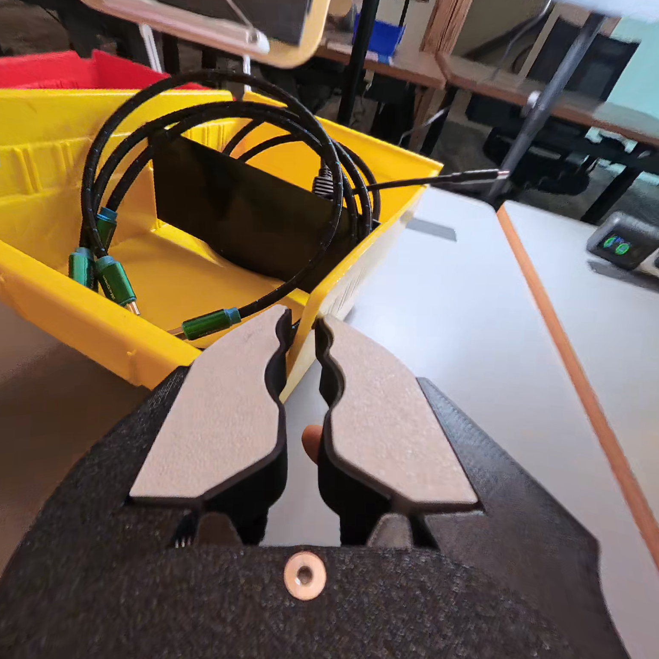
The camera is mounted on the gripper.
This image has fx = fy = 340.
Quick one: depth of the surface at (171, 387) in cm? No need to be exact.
About 8 cm.
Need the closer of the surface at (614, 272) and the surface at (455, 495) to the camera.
The surface at (455, 495).
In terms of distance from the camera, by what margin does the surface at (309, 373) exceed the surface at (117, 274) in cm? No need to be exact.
About 11 cm.
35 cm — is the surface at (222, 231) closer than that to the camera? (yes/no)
Yes.
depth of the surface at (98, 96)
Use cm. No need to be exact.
About 21 cm.
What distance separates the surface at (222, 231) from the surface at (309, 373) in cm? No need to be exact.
About 14 cm.
